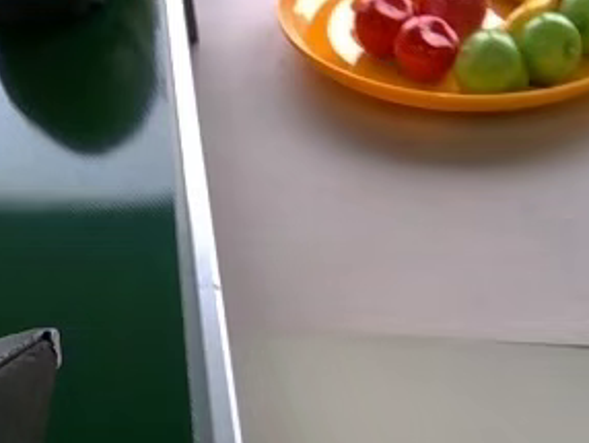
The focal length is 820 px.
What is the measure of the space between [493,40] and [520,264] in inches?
5.02

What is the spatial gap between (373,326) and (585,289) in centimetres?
8.1

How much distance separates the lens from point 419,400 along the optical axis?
260mm

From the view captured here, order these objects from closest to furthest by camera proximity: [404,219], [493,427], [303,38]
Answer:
1. [493,427]
2. [404,219]
3. [303,38]

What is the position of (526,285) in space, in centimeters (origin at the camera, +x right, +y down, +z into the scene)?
(8.6, 2.4, 30.3)

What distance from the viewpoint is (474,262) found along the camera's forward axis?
314mm

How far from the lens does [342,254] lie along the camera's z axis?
1.053 ft

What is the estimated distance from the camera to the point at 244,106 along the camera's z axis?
413 mm

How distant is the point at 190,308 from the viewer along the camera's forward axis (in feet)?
0.63

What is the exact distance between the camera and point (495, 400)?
25.9 centimetres

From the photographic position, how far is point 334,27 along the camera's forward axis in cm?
44.6

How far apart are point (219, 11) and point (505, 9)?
16.8 centimetres

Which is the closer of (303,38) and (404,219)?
(404,219)

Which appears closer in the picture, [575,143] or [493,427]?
[493,427]

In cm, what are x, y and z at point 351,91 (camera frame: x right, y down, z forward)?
(2.8, -6.4, 41.9)

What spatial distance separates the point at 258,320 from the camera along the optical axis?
0.29m

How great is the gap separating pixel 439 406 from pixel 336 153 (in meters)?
0.15
